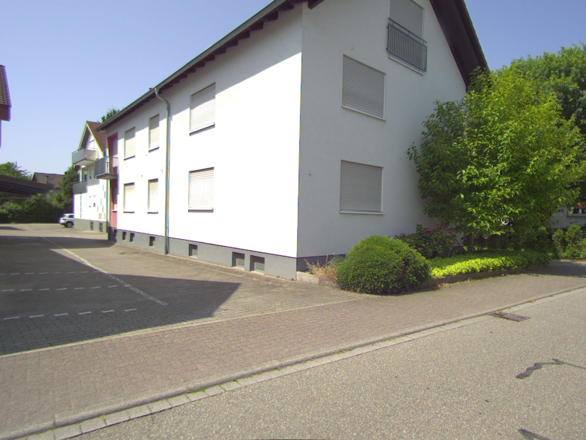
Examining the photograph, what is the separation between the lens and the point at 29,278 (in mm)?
8964

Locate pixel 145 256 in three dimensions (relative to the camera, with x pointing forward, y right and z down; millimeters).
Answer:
(13780, -5638, 1357)

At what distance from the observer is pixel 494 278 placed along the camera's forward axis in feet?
30.0

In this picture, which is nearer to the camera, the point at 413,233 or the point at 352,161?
the point at 352,161

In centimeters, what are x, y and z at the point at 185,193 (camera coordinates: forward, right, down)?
(1357, -405, -95)

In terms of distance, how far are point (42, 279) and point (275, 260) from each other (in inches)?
226

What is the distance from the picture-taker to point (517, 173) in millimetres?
10478

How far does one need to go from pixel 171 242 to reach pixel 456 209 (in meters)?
10.5

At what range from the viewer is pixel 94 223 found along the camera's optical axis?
35.7 m

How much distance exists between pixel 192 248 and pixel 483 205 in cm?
987

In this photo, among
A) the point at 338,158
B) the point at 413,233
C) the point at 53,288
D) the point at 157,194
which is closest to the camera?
the point at 53,288

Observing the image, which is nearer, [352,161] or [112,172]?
[352,161]

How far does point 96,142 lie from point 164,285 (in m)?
30.4

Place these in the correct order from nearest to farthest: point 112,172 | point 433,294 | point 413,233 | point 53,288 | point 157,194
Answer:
point 433,294 < point 53,288 < point 413,233 < point 157,194 < point 112,172

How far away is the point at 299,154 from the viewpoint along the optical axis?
29.0 feet

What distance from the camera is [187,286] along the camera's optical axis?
803 cm

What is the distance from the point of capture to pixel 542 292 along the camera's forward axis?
777cm

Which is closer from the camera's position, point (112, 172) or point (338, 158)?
point (338, 158)

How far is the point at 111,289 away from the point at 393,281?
597cm

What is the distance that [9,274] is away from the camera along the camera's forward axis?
380 inches

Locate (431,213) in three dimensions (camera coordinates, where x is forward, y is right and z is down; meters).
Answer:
(11.57, 4.45, -0.21)

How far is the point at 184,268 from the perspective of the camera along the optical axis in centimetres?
1068

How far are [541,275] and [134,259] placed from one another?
13029 millimetres
